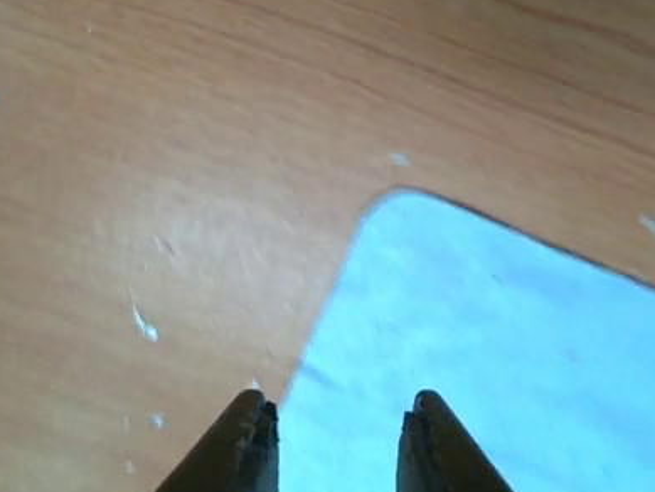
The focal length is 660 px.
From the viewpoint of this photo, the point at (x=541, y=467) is 179 millimetres away.
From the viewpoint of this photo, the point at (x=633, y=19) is 128 millimetres away.
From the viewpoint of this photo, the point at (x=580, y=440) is 173 millimetres away.
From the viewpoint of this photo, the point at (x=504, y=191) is 148 millimetres away.
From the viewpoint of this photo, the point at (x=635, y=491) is 177 millimetres away.
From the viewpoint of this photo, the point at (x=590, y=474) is 177 millimetres away.
